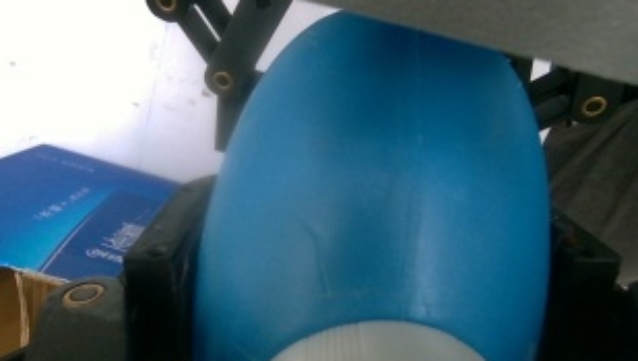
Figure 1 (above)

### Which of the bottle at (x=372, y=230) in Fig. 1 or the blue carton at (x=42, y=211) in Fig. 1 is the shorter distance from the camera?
bottle

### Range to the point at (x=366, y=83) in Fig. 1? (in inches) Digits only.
2.9

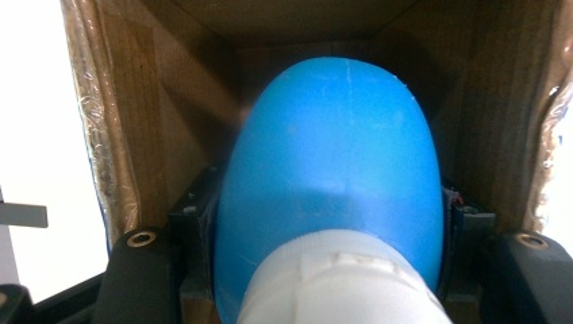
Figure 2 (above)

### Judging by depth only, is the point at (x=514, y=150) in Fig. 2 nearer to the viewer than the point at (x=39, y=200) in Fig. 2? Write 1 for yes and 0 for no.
1

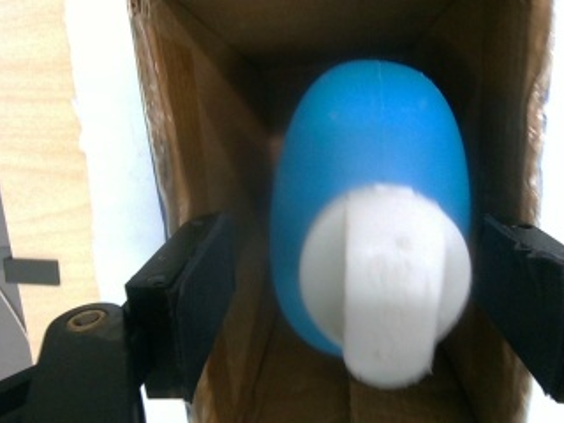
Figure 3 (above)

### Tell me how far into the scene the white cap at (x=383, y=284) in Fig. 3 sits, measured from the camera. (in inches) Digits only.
2.6

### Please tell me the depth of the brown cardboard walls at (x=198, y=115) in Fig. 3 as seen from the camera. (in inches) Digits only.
4.9

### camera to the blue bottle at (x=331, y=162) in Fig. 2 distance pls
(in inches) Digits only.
2.6

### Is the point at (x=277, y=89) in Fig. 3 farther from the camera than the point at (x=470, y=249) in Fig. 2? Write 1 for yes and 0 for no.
1

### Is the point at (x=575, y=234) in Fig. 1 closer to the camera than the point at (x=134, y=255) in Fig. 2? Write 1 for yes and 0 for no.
0

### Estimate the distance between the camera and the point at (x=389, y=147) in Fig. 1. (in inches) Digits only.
2.8

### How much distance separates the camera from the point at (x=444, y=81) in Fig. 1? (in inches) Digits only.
3.0

